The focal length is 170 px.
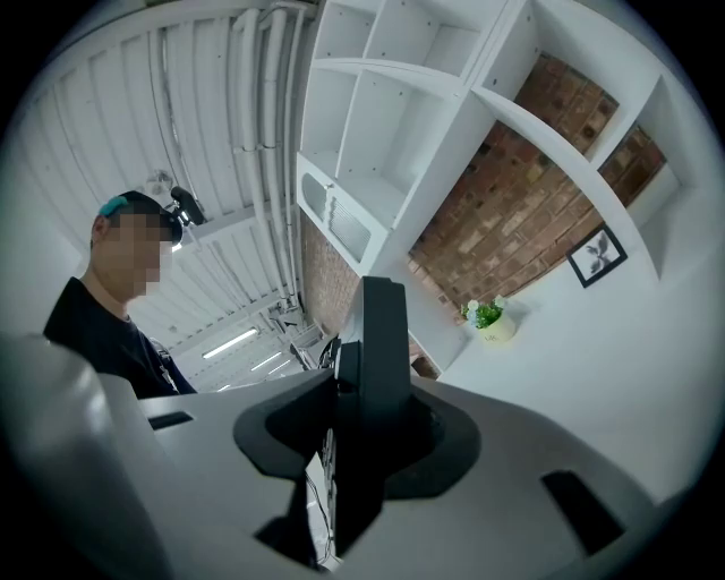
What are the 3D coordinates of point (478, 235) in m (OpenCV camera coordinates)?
(0.451, -0.197, 0.576)

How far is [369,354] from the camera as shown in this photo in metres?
0.086

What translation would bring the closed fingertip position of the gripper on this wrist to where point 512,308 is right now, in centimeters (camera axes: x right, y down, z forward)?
(53.3, 2.7, 37.8)

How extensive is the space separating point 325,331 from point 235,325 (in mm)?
1913

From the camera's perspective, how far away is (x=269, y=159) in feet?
3.381

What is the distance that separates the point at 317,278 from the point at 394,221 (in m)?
1.907

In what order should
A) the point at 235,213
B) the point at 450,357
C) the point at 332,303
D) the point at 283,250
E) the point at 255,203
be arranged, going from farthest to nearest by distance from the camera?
the point at 332,303
the point at 283,250
the point at 235,213
the point at 255,203
the point at 450,357

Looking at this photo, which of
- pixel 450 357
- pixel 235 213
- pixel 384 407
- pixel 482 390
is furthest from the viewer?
pixel 235 213

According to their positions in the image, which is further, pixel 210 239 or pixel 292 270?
pixel 292 270

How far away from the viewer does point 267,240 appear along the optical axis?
5.604ft

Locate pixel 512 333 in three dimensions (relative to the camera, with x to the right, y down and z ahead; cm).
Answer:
(49.4, 15.7, 44.5)

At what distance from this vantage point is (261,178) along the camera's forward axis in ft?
4.171

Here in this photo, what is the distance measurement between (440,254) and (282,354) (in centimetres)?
520.5

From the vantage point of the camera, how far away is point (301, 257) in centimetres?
242.6

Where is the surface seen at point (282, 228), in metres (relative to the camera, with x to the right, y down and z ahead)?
(-0.872, -0.635, 1.737)

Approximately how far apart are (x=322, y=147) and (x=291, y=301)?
3119mm

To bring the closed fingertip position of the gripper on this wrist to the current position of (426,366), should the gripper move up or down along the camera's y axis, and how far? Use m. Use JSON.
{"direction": "down", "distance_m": 0.554}

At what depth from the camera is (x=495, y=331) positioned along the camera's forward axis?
1.547 feet

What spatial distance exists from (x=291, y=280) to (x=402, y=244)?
2398 mm

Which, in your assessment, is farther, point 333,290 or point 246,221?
point 333,290

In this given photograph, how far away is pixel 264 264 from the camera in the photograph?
8.131ft

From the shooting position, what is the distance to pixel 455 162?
0.384m

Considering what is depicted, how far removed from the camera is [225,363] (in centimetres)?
377.4

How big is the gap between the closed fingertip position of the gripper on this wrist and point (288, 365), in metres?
5.601

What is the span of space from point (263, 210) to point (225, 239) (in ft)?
2.536

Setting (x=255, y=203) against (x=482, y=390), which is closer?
(x=482, y=390)

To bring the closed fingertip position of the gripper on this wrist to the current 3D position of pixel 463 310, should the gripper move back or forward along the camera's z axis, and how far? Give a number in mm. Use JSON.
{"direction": "forward", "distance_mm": 470}
